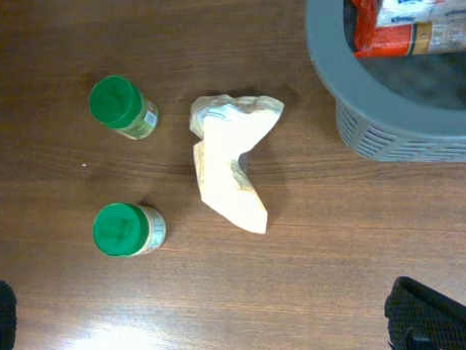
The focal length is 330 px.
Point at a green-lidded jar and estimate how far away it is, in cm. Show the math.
Location: (121, 107)
Opposite edges: (95, 86), (150, 131)
Apparent span = √((150 - 95)² + (131 - 86)²) = 71 px
True span ≈ 9.4 cm
Depth = focal length · true span / apparent span = 330 · 9.4 / 71 = 43.7 cm
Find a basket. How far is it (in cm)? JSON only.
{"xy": [406, 119], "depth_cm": 17.3}
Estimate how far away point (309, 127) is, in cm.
44.7
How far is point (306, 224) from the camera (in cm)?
42.9
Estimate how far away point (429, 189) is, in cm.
40.2
